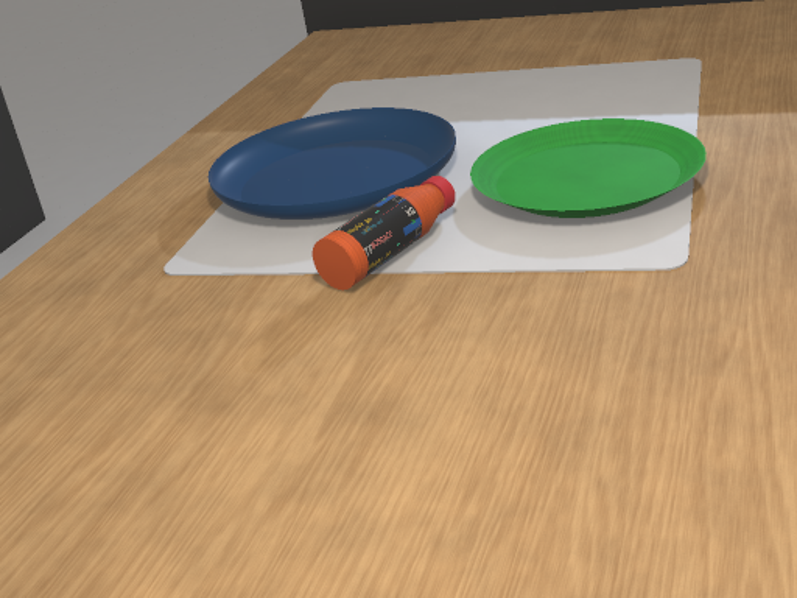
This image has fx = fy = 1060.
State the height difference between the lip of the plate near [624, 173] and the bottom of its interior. ~1.5 cm
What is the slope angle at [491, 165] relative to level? ~36 degrees
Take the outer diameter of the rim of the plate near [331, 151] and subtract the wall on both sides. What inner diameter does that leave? ~23.4 cm
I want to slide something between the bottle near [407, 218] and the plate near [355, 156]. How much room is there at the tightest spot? ~2.2 cm
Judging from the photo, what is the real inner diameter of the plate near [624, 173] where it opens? ~19.7 cm
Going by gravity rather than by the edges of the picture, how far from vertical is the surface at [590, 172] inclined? ~90 degrees
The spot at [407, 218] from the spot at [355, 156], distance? ~23.9 cm
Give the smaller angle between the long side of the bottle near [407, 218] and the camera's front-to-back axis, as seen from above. ~43 degrees
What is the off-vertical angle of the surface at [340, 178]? ~90 degrees
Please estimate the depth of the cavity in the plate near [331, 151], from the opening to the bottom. ~2.5 cm
